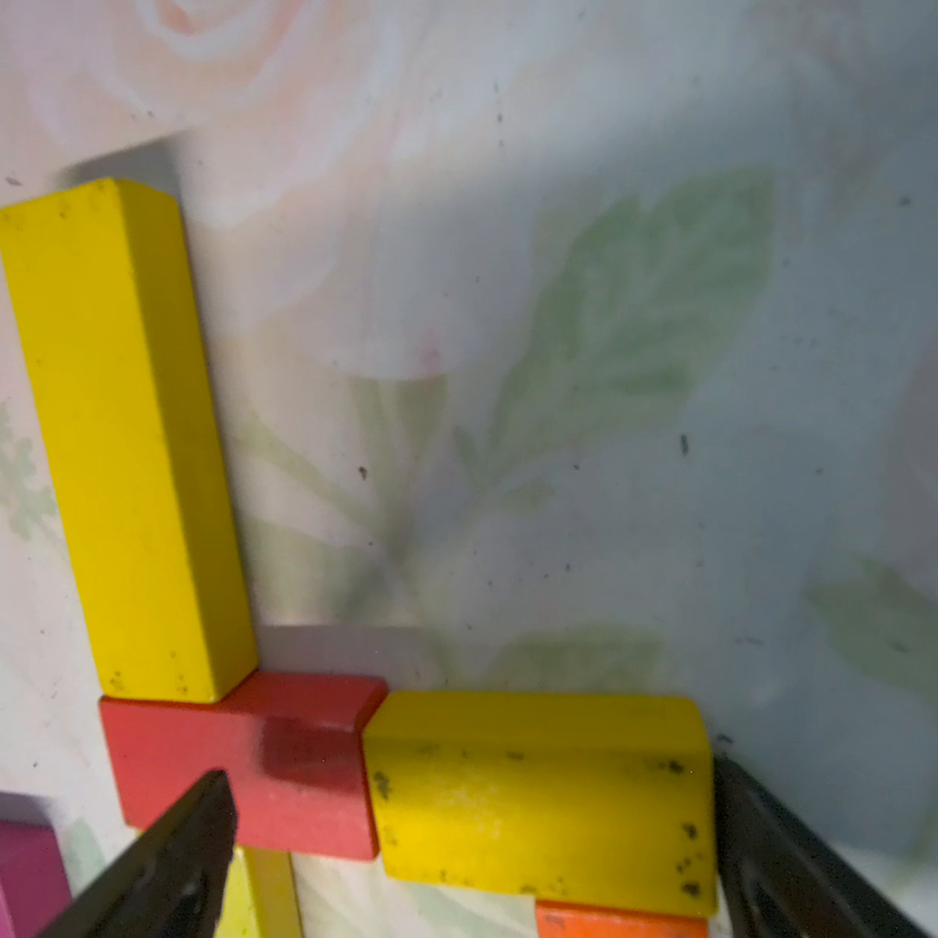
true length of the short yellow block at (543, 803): 5.8 centimetres
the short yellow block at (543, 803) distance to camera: 8.9 centimetres
